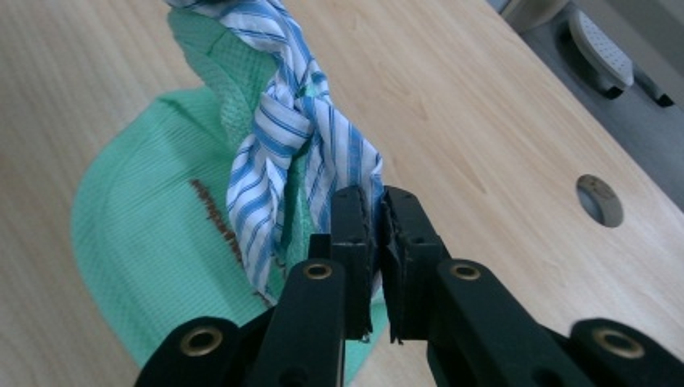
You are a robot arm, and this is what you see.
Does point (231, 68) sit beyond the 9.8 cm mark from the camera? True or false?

True.

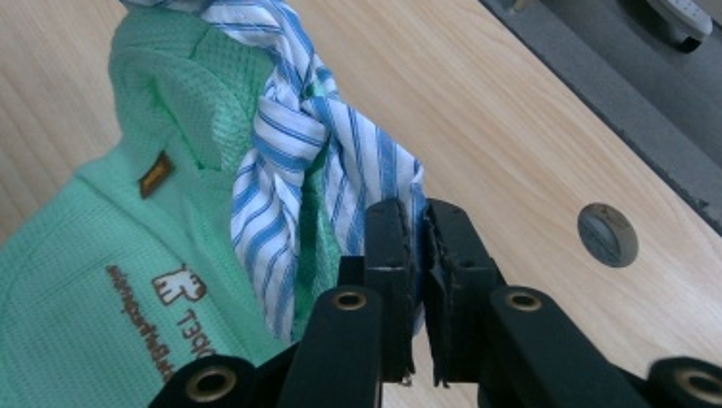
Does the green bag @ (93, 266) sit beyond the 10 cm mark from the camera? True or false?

True.

